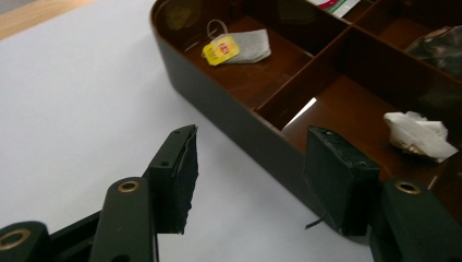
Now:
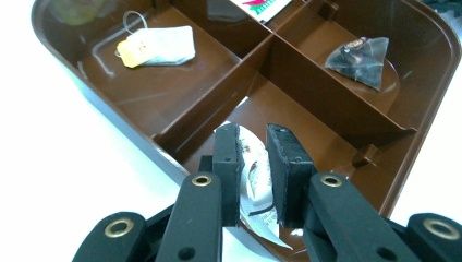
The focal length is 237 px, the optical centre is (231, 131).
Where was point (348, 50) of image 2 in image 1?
[429, 39]
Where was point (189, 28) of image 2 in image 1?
[264, 31]
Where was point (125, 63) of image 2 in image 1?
[210, 63]
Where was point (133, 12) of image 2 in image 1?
[215, 20]
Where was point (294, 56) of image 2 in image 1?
[373, 45]
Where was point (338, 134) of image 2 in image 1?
hidden
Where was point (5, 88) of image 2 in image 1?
[117, 85]
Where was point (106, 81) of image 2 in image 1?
hidden
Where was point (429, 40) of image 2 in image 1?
out of view
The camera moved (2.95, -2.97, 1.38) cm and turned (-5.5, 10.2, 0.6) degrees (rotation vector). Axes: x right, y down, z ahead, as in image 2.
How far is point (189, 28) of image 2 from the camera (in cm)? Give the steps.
In image 1: (264, 31)
Lens distortion: small
Corrected for the turn = (264, 31) rotated by (5.5, -10.2, -0.6) degrees = (221, 4)
Disparity in x = 221 − 189 = 32 px
Pixels from centre = 221 − 231 = -10 px
Depth = (focal length × move right − pixels from centre × move ahead) ÷ disparity = (237 × 2.95 − (-10) × 1.38) ÷ 32 = (699.15 − (-13.8)) ÷ 32 = 712.95 ÷ 32 = 22.3 cm
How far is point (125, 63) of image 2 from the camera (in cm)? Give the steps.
In image 1: (210, 63)
Lens distortion: small
Corrected for the turn = (210, 63) rotated by (5.5, -10.2, -0.6) degrees = (164, 35)
Disparity in x = 164 − 125 = 39 px
Pixels from centre = 164 − 231 = -67 px
Depth = (focal length × move right − pixels from centre × move ahead) ÷ disparity = (237 × 2.95 − (-67) × 1.38) ÷ 39 = (699.15 − (-92.46)) ÷ 39 = 791.61 ÷ 39 = 20.3 cm
